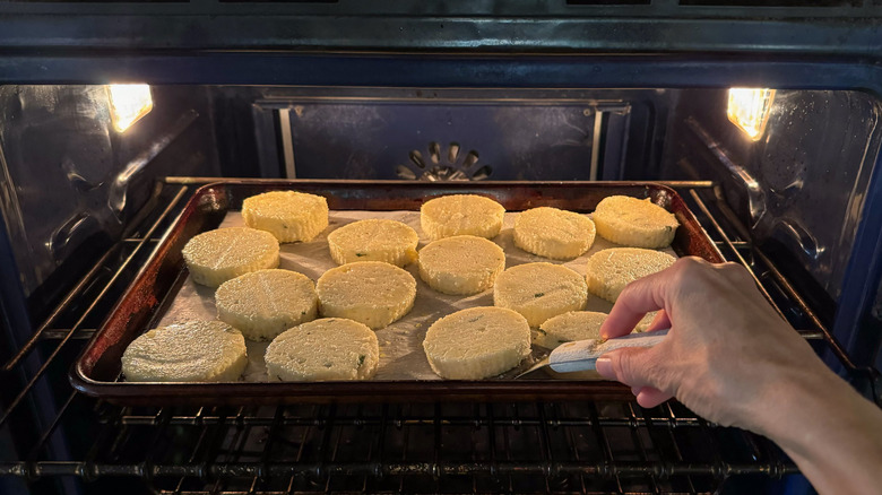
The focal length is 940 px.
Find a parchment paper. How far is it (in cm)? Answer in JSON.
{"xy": [395, 333], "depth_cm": 73.8}
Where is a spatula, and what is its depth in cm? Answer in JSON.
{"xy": [589, 353], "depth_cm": 58.4}
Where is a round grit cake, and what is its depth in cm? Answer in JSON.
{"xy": [187, 354], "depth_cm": 67.4}
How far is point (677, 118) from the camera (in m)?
0.882
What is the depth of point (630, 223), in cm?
84.0
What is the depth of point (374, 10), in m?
0.548
